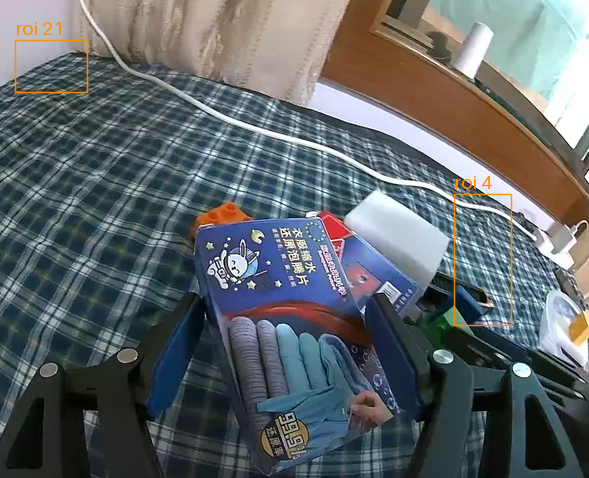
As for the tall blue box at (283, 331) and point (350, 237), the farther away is point (350, 237).
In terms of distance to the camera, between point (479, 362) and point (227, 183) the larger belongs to point (227, 183).
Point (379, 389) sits 10.3 centimetres from the camera.
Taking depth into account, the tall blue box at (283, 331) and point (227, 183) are 16.9 centimetres apart.
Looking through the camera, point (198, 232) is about 11.1 centimetres away.
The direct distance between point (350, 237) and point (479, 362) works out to 12.0 centimetres.
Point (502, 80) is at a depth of 43.2 centimetres.
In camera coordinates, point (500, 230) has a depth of 41.7 centimetres.
